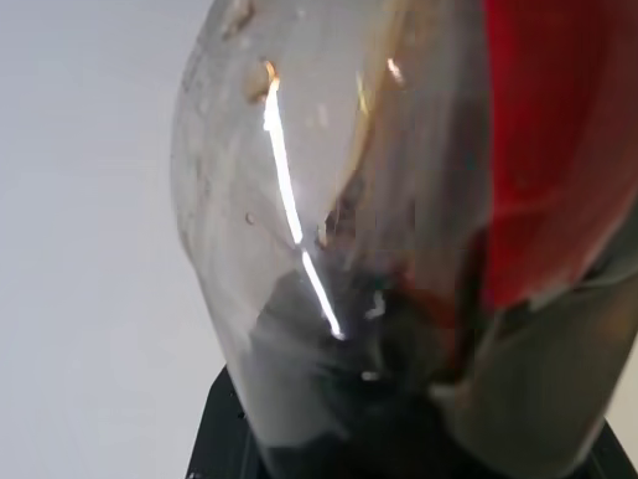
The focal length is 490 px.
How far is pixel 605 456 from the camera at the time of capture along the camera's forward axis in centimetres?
7.0

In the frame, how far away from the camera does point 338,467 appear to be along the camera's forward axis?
0.226ft

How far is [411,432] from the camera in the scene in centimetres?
8.2

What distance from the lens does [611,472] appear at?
0.069 meters

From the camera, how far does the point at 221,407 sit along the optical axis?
7.2 cm

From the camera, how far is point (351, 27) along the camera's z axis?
184 millimetres
